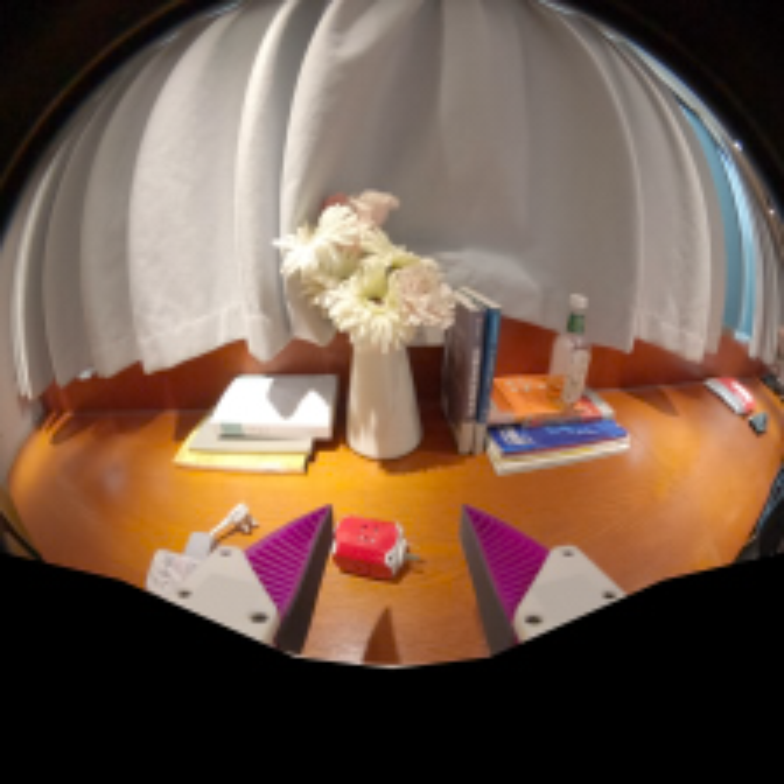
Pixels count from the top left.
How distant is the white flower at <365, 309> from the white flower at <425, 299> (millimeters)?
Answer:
68
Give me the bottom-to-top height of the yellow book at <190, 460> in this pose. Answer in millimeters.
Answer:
22
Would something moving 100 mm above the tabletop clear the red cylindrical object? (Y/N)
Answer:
Y
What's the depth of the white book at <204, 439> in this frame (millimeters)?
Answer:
489
